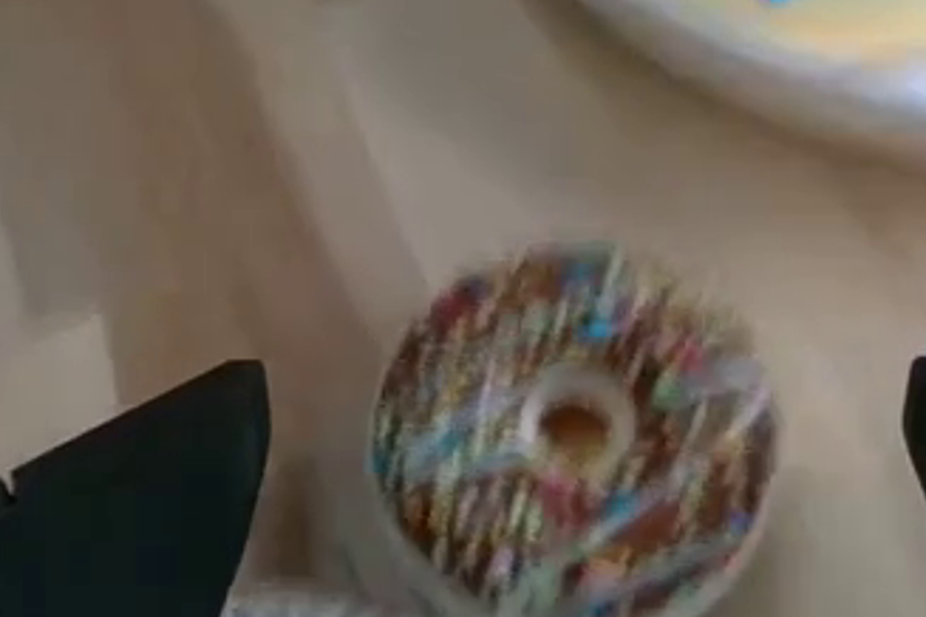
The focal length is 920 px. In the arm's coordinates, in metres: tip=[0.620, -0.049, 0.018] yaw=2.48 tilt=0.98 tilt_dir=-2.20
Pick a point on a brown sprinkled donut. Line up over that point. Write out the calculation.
Brown sprinkled donut: at (573, 434)
Where the gripper would land: (605, 395)
Gap right in the image ≈ -0.004 m
Gap up in the image ≈ -0.004 m
Image right, in the arm's axes = (cos(yaw), sin(yaw)) = (cos(2.48), sin(2.48)) = (-0.789, 0.614)
Image up, in the arm's axes = (-sin(yaw), cos(yaw)) = (-0.614, -0.789)
Move = gap right × image right + gap up × image up = -0.004 × (-0.789, 0.614) + (-0.004) × (-0.614, -0.789) = (0.006, 0.001) m
Target = tip + move = (0.620, -0.049) + (0.006, 0.001) = (0.626, -0.048) m
Length of the move = √(0.006² + 0.001²) = 0.006 m
Lined up before moving (within 0.02 m)? 0.006 < 0.02, so yes
